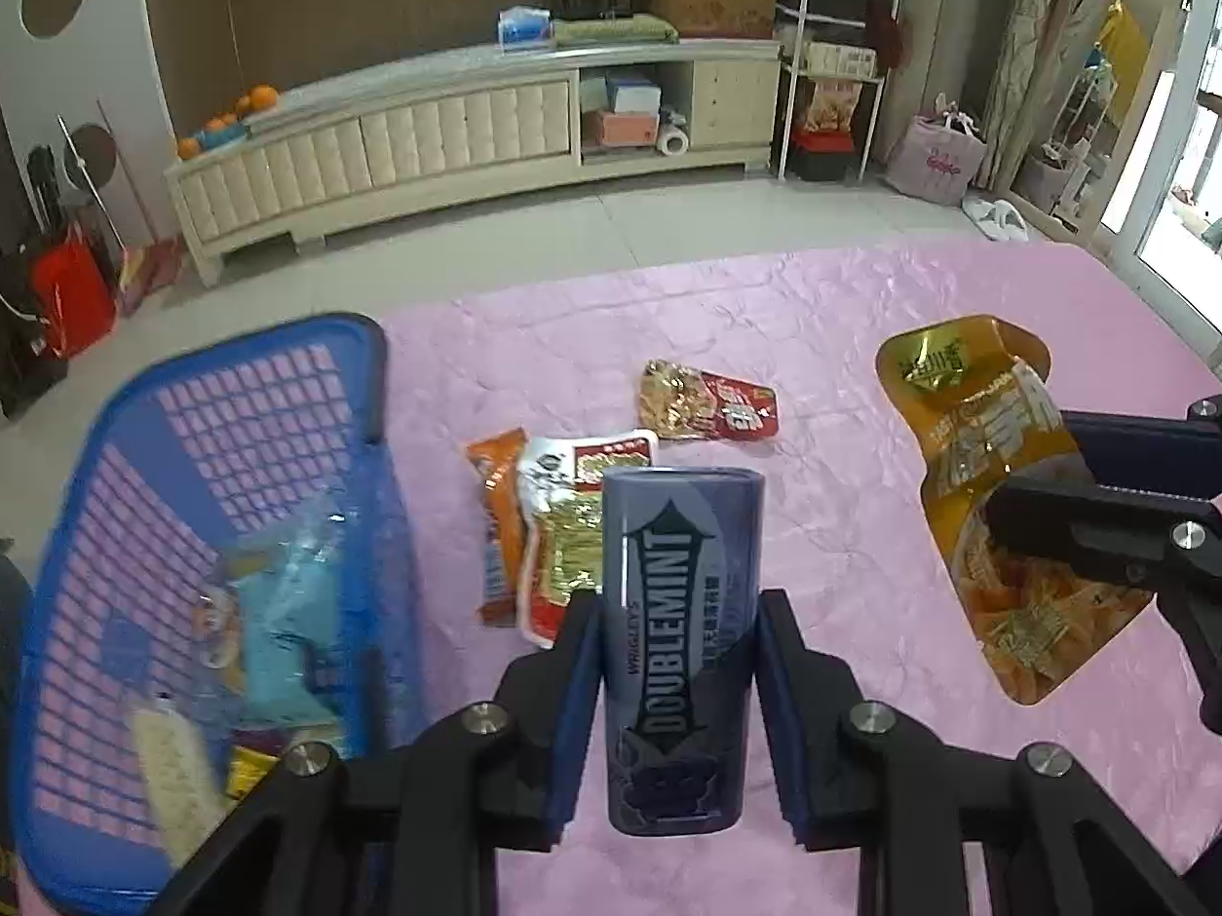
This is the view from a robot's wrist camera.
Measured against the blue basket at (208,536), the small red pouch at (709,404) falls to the right in the image.
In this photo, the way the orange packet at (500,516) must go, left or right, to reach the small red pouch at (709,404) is right.
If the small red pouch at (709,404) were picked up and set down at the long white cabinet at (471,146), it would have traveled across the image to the left.
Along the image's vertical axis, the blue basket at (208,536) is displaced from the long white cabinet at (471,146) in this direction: down.
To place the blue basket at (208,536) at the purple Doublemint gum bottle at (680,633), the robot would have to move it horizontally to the right in the image.
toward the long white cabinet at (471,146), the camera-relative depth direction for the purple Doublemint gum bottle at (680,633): farther
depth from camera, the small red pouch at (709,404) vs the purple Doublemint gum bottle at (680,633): farther
